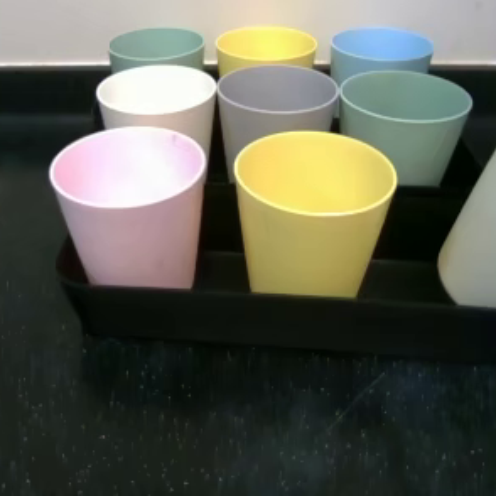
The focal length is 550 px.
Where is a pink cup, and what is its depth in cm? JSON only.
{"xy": [125, 174], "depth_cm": 30.3}
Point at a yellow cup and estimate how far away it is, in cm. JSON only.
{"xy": [316, 181], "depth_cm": 30.2}
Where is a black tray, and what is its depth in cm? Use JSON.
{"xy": [404, 319], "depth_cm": 26.6}
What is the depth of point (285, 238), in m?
0.25
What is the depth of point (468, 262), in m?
0.26
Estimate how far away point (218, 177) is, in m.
0.38
